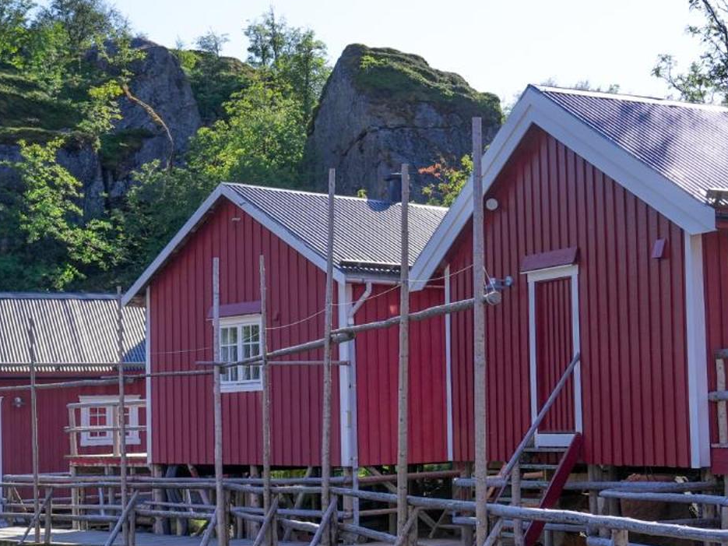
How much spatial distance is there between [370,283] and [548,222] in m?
3.93

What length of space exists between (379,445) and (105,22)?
63363 mm

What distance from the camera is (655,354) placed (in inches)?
552

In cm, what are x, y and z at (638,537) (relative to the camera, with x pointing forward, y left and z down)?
(1489, -299, 288)

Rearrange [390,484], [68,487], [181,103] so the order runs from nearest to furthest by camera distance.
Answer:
1. [390,484]
2. [68,487]
3. [181,103]

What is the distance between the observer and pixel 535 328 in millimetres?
16070

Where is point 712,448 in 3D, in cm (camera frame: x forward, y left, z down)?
(1308, -335, 168)

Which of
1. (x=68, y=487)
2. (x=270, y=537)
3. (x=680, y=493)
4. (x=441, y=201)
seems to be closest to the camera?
(x=680, y=493)

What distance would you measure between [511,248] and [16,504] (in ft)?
42.4

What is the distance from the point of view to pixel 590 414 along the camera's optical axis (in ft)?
49.1

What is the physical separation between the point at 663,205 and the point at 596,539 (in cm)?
386

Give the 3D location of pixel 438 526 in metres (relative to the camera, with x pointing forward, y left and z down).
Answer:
(17.37, -0.94, 3.19)

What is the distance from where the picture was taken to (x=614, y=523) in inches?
333

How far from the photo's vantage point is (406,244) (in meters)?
12.3

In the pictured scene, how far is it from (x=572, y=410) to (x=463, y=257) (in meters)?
3.26

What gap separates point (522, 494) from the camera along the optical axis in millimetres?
16043

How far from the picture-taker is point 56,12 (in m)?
79.2

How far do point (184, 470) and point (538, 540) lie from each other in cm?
1067

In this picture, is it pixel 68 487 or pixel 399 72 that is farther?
pixel 399 72

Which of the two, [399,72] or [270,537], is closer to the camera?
[270,537]

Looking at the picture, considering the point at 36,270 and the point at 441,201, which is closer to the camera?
the point at 441,201

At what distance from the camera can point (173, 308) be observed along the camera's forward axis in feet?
77.2

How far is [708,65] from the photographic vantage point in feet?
120
